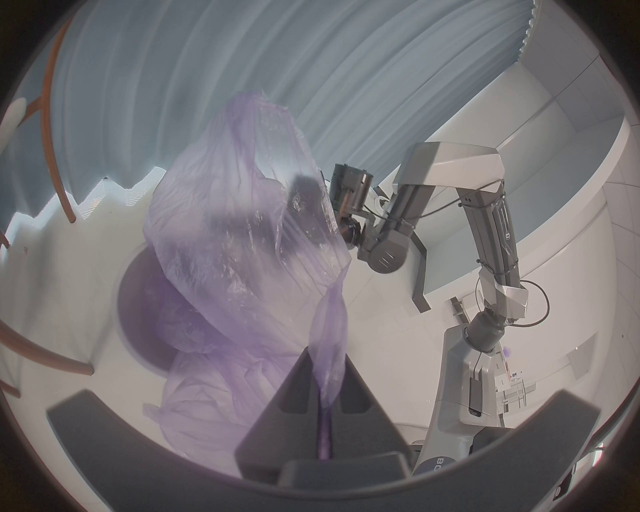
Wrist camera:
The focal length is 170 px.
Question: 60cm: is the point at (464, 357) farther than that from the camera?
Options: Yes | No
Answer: No

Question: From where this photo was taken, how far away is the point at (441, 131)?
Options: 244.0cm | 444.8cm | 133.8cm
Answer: 133.8cm

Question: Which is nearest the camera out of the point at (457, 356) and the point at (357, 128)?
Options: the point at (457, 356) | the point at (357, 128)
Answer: the point at (457, 356)

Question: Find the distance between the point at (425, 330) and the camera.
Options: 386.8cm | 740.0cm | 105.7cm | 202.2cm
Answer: 105.7cm

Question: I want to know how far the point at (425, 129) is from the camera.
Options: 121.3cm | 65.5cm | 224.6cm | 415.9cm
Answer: 121.3cm

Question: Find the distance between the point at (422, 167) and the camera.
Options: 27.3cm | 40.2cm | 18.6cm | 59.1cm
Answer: 18.6cm

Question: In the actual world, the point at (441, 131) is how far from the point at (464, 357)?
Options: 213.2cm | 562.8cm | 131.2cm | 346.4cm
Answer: 213.2cm

